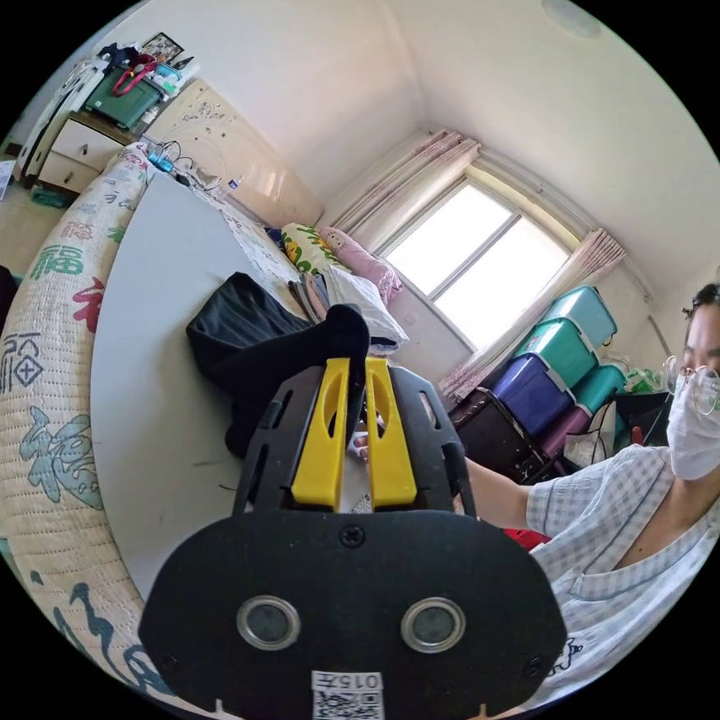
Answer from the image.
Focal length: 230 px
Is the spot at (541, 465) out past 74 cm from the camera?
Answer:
Yes.
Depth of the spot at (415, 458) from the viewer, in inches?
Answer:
The depth is 2.8 in.
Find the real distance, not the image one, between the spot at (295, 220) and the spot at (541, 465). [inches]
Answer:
Roughly 116.4 in.
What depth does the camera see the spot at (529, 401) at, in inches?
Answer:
The camera is 43.6 in from the spot at (529, 401).
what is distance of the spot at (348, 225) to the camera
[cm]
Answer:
213.3 cm from the camera.
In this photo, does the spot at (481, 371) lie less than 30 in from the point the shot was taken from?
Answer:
No.
